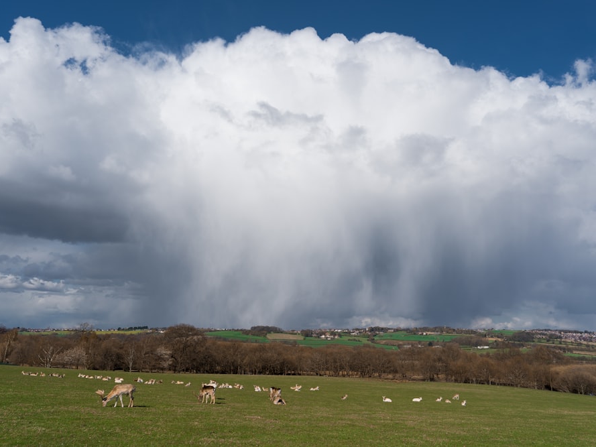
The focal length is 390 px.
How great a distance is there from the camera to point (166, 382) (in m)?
69.2

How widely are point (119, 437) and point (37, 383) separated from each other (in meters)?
33.2

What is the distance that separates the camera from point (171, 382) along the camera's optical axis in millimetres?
69503

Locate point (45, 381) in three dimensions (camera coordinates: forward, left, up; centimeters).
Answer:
(4882, 3185, -2014)

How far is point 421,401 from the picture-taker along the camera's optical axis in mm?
59181

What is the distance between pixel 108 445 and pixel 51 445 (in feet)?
7.66

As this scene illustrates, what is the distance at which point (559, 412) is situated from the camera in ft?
175

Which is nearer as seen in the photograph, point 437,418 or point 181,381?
point 437,418

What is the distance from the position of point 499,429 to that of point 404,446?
15639 mm

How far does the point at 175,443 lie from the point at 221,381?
63399 mm

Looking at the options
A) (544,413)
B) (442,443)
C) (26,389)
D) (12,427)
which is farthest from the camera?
(544,413)

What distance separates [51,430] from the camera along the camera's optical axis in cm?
2003

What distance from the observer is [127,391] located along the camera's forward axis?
1240 inches

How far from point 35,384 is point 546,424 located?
178 feet

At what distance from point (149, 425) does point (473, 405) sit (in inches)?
2010

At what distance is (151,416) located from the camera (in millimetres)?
26675

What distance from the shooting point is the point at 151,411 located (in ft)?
96.2

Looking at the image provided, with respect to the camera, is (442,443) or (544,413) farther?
(544,413)

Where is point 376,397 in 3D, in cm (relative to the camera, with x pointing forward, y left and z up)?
(5972, -1215, -2715)

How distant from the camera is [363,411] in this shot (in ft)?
131

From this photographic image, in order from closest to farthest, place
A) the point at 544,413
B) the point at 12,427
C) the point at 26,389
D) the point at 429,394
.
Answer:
the point at 12,427 < the point at 26,389 < the point at 544,413 < the point at 429,394

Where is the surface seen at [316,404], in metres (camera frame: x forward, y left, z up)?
(44.47, -2.09, -20.99)

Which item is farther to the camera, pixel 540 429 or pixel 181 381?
pixel 181 381
